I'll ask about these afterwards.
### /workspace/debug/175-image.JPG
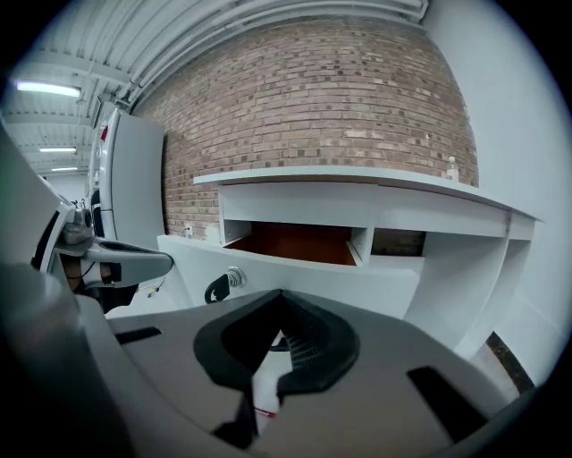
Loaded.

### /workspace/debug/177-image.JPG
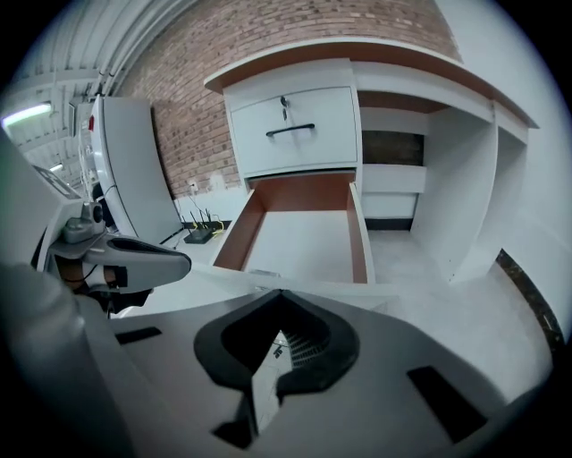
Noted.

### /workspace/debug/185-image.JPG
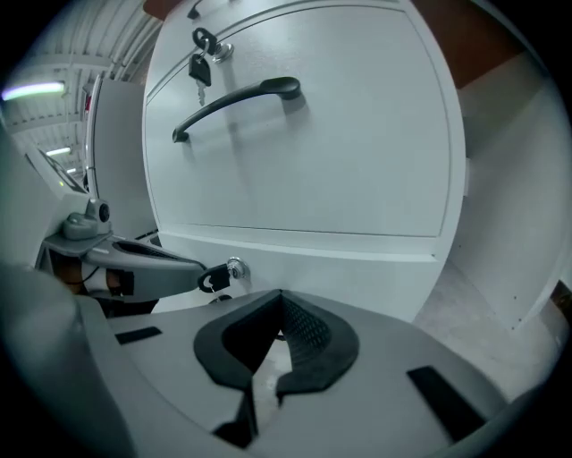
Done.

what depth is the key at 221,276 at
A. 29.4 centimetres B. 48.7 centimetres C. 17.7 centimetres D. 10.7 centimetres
D.
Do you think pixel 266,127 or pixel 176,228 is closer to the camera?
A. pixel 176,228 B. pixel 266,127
B.
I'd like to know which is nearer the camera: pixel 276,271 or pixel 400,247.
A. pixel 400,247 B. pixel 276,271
A.
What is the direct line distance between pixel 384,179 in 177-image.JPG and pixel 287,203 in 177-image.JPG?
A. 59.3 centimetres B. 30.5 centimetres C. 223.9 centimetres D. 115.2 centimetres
A.
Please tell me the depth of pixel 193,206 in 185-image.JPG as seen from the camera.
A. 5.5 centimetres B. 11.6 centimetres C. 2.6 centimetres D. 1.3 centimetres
B.
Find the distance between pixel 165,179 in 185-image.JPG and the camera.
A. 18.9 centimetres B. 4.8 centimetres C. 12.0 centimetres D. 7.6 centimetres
C.
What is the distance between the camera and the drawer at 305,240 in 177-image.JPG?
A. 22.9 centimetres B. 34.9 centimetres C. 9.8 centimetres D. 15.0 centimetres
B.
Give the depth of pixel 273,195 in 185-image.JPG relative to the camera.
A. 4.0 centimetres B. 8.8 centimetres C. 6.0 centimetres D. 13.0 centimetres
B.
